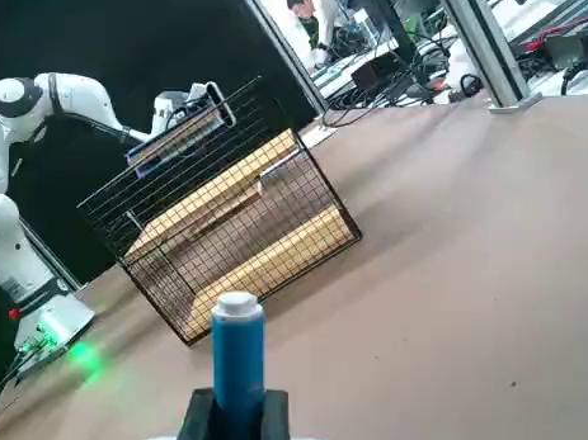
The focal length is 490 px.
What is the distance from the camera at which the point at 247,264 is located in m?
0.753

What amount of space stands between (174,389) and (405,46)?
48.71 inches

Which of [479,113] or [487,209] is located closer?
[487,209]

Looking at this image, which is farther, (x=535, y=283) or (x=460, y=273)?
(x=460, y=273)

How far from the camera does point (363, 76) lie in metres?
1.512

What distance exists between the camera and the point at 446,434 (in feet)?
1.036

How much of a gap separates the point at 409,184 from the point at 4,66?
1397 mm

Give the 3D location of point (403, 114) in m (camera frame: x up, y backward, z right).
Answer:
(0.239, -1.145, 0.248)

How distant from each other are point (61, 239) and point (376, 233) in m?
1.395

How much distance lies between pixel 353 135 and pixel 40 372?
3.074ft

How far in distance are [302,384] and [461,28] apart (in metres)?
0.562

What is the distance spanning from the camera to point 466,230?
1.738ft

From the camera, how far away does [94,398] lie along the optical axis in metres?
0.737

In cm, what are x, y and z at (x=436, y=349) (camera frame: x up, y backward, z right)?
(-10.4, -39.4, 11.3)

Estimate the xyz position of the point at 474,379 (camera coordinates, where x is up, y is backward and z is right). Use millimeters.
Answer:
(-112, -343, 126)

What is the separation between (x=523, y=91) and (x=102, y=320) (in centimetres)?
100.3

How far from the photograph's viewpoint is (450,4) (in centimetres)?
71.8

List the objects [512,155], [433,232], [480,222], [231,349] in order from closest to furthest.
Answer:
[231,349]
[480,222]
[433,232]
[512,155]

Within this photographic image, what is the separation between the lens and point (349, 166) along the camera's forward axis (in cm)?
102.9

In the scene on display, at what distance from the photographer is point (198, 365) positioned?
624 millimetres

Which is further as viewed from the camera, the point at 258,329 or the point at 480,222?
the point at 480,222

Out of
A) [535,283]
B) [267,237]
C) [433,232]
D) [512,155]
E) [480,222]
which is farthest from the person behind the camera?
[267,237]

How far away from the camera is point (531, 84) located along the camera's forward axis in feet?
2.623
